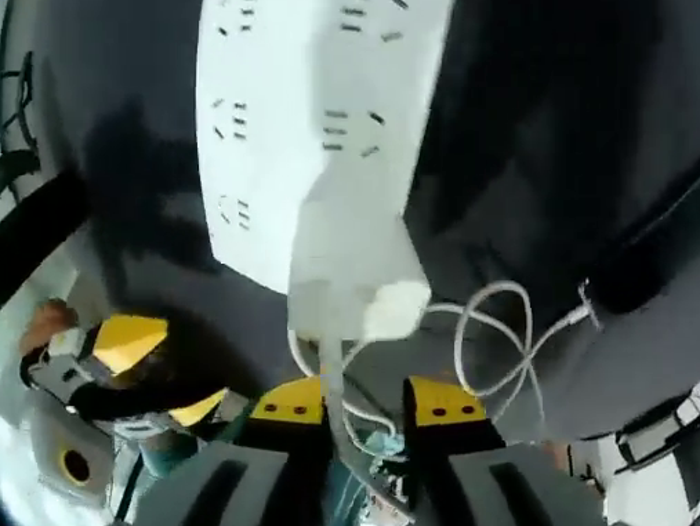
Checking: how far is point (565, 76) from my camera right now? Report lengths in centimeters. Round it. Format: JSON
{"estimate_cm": 9}
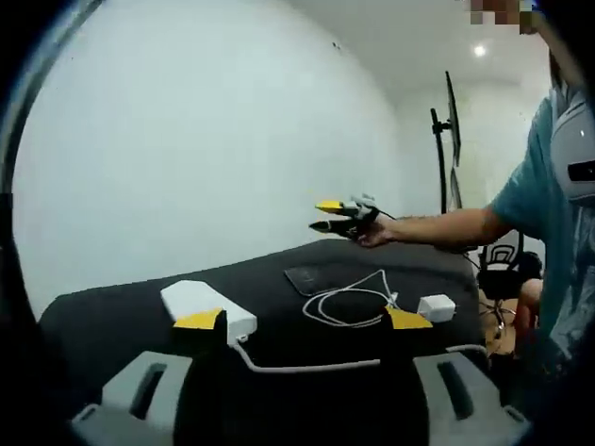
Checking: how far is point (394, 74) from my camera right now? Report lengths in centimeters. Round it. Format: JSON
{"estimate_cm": 178}
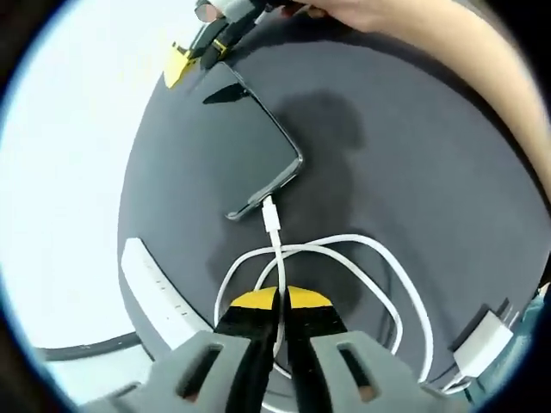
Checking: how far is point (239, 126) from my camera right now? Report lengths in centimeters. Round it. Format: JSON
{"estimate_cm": 15}
